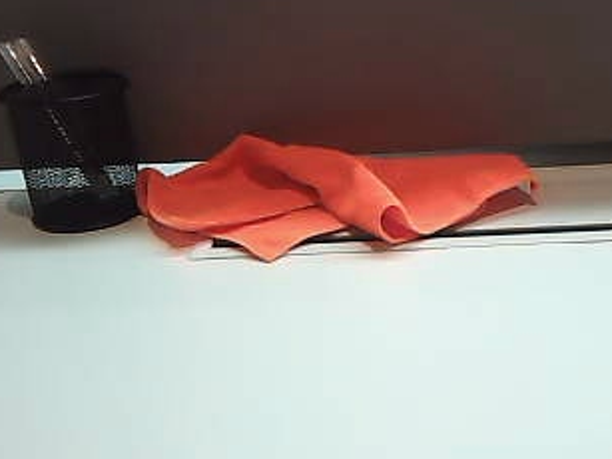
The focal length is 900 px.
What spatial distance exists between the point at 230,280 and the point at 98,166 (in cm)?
15.7

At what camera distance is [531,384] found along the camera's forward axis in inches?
17.01

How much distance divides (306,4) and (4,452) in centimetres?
38.4

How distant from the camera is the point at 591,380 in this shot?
0.430 meters

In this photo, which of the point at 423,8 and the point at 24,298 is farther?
the point at 423,8

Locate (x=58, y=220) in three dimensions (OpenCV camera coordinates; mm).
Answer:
(-179, -6, 686)

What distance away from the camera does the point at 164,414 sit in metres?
0.446

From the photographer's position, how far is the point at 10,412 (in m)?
0.467

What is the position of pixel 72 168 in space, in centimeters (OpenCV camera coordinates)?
(-16.4, -4.3, 66.9)

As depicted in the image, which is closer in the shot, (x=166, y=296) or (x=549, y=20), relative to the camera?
(x=166, y=296)

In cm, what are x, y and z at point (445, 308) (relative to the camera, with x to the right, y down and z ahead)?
(8.0, 4.5, 51.6)

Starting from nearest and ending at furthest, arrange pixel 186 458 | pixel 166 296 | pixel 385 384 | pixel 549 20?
pixel 186 458 < pixel 385 384 < pixel 166 296 < pixel 549 20

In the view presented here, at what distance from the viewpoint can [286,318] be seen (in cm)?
52.4

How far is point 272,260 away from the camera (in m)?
0.602

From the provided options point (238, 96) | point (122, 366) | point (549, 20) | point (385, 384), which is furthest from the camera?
point (238, 96)

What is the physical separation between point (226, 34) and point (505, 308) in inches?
12.35

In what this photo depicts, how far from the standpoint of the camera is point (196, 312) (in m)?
0.545

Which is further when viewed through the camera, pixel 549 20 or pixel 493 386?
pixel 549 20

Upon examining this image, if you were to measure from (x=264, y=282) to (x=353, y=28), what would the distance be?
0.217 metres

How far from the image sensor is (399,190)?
0.646 metres

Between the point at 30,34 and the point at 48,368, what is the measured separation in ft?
1.004

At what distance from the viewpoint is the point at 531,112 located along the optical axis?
0.689 meters

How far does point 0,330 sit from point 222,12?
0.918 feet
